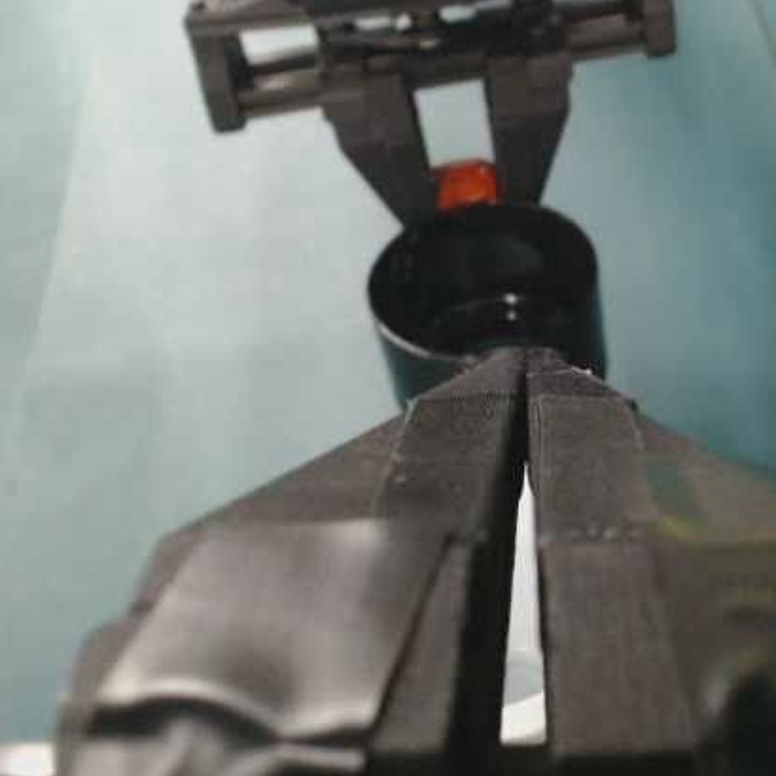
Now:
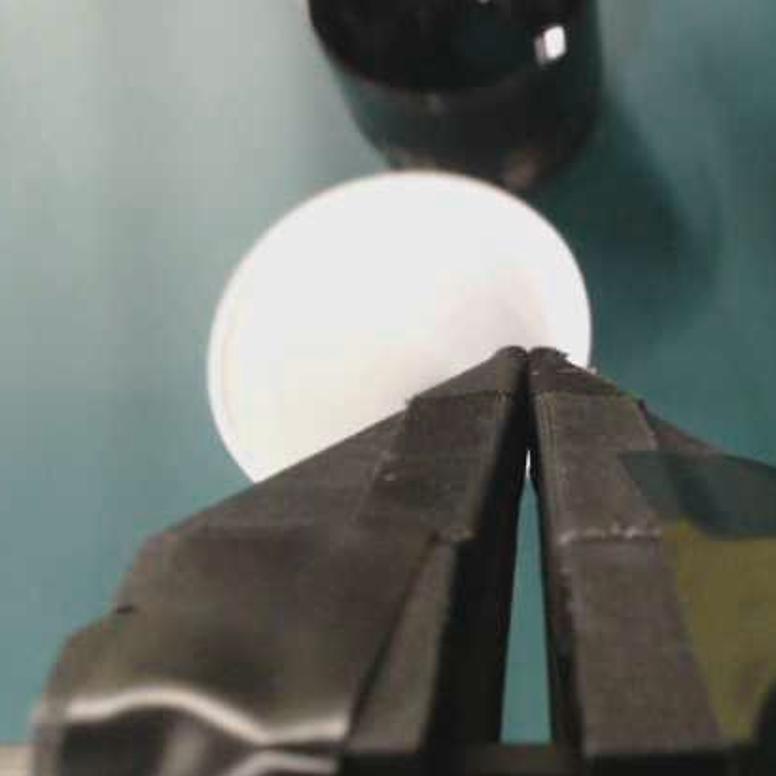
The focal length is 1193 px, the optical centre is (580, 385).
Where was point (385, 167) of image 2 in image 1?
hidden
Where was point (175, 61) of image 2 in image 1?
[305, 414]
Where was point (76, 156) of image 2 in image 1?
[219, 481]
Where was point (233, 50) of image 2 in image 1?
[352, 407]
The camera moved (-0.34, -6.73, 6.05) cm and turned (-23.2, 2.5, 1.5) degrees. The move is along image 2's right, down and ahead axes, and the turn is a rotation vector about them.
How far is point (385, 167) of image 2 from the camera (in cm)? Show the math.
Same point in image 1: hidden, so can't triangulate
Depth by eye ≈ 34.9 cm
